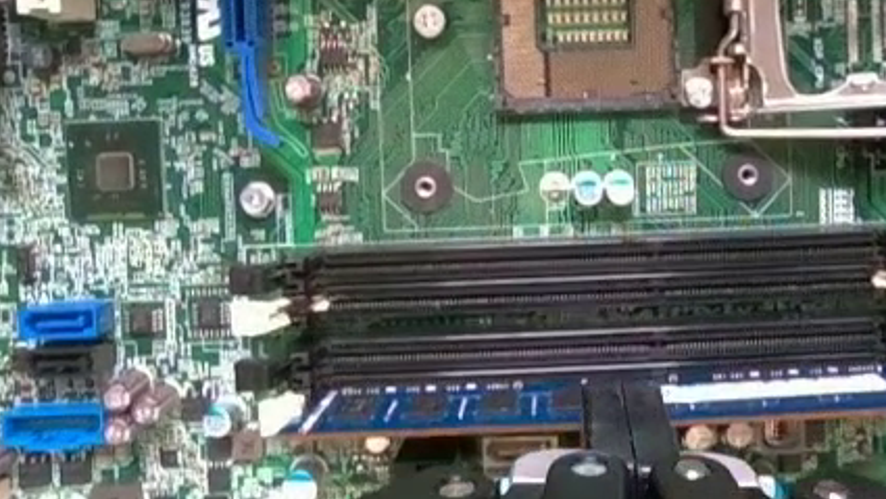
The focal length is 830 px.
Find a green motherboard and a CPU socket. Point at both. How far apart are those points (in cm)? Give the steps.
Green motherboard: pixel (420, 147), depth ≈ 19.0 cm
CPU socket: pixel (568, 19), depth ≈ 19.0 cm
Offset in the image plane ≈ 4.5 cm
Depth offset = 19.0 − 19.0 = 0.0 cm
Distance = √(offset in the image plane² + depth offset²) = √(4.5² + 0.0²) = 4.5 cm
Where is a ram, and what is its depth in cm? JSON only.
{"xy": [440, 406], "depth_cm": 17.8}
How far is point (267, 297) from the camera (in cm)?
17.3
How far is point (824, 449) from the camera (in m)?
0.195
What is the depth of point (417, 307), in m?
0.186
